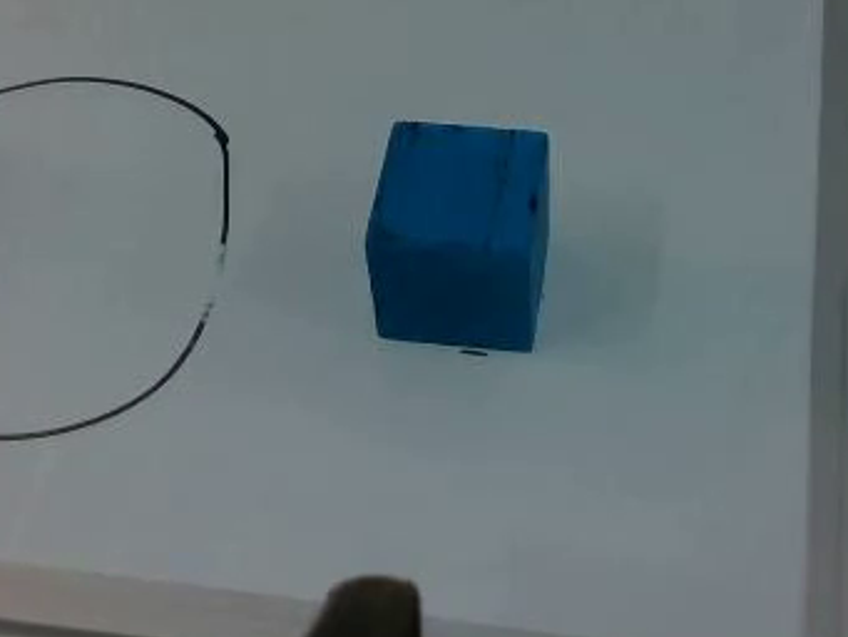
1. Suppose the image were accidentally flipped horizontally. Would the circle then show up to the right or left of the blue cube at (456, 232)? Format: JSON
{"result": "right"}
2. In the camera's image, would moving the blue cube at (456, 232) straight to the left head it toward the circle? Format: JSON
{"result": "yes"}
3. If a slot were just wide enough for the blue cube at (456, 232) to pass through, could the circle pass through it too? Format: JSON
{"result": "no"}
